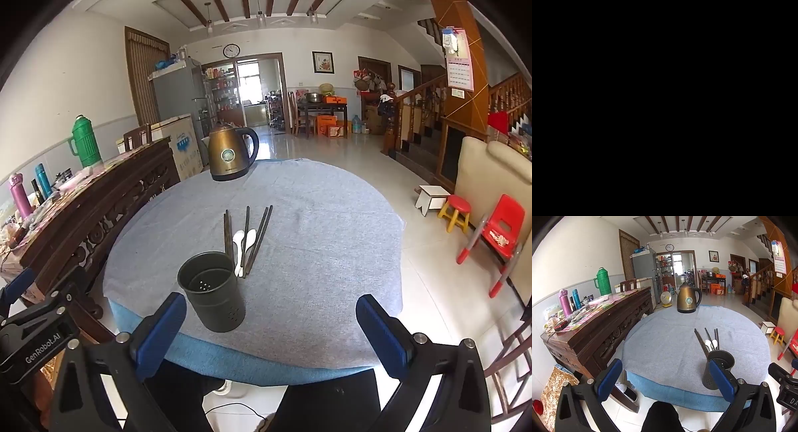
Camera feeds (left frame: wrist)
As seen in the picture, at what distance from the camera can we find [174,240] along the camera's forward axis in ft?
1.631

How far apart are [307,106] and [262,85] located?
4.554 ft

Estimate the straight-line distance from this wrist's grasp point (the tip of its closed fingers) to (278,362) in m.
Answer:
0.180

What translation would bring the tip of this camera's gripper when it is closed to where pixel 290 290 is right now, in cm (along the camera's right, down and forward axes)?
(3.6, 6.1, 21.3)

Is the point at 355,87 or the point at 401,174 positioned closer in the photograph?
the point at 401,174

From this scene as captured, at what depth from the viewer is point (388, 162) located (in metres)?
2.470

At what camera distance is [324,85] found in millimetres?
3518

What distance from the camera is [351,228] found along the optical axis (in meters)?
0.453

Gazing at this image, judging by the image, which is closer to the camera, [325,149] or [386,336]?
[386,336]

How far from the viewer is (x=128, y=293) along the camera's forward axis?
35.9 cm

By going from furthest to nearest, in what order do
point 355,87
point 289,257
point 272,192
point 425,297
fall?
point 355,87, point 425,297, point 272,192, point 289,257

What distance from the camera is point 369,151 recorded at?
2.870 meters

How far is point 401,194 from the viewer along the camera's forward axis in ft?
5.677

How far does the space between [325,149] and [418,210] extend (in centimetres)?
201.6

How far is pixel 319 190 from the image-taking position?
0.620m

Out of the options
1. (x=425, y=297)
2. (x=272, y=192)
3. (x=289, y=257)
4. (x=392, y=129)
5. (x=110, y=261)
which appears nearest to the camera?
(x=289, y=257)

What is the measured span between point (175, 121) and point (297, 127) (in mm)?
2997

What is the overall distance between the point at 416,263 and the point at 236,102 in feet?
14.996

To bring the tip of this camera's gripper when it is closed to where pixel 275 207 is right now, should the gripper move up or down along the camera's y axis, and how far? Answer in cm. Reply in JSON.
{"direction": "up", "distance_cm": 11.2}

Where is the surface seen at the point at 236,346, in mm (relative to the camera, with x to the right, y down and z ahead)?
(-49, 164, 265)

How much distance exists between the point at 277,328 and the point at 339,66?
5.260 metres

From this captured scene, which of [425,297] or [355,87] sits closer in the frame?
[425,297]

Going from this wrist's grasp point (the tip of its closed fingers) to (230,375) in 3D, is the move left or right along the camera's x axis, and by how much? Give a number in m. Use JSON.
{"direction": "left", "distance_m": 0.057}

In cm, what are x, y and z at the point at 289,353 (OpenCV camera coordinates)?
(2.9, 16.7, 25.0)

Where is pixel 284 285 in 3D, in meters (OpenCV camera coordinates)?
(0.026, 0.090, 0.353)

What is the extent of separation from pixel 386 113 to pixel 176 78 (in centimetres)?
314.8

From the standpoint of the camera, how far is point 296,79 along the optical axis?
3.575 metres
